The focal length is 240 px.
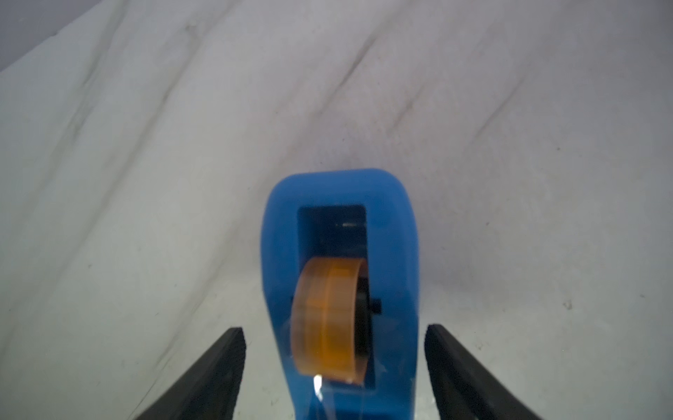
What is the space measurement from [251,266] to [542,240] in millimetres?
146

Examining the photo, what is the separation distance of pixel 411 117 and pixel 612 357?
132mm

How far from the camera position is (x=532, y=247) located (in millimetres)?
108

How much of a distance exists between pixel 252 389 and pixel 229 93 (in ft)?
0.527

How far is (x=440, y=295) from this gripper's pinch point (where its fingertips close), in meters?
0.057

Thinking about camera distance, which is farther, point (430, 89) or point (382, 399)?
point (430, 89)

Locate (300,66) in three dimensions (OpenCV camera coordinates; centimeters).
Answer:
(-1.8, -7.3, 13.3)

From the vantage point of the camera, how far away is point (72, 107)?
0.544ft

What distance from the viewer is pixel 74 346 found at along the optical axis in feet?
0.524

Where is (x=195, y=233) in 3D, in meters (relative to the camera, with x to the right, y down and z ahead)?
(-0.083, 0.016, 0.143)

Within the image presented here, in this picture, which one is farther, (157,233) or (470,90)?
(157,233)

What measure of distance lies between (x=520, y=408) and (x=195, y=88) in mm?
195

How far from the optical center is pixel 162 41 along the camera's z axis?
15.2 centimetres

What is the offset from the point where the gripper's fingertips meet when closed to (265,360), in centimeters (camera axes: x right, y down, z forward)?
(-3.8, 3.1, 3.7)

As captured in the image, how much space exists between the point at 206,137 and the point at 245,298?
0.305 feet

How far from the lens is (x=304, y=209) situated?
0.081 metres

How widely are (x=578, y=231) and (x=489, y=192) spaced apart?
3.9cm

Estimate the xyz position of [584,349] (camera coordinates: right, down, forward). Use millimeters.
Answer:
(111, 59, 104)

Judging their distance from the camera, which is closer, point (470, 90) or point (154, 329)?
point (470, 90)

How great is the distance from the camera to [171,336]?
5.71 inches

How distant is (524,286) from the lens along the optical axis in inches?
4.28

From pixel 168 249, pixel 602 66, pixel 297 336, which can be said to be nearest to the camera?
pixel 297 336

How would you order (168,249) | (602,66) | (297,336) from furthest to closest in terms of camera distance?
(168,249)
(602,66)
(297,336)

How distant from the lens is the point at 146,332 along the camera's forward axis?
14.9 cm

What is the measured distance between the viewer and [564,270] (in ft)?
0.347

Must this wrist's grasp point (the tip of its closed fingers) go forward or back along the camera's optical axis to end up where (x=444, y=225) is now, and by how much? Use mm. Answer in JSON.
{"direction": "forward", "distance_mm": 21}

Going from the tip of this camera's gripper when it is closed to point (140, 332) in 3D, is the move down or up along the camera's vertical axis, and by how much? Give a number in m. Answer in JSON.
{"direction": "down", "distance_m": 0.025}
